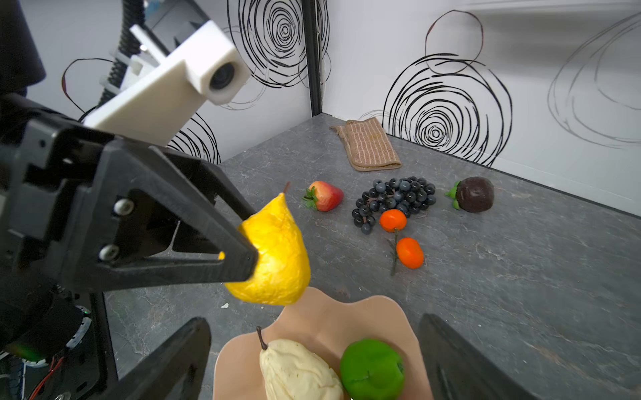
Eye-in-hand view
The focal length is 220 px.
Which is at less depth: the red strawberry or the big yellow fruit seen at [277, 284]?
the big yellow fruit
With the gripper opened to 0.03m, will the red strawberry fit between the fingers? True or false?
false
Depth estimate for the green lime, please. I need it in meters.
0.202m
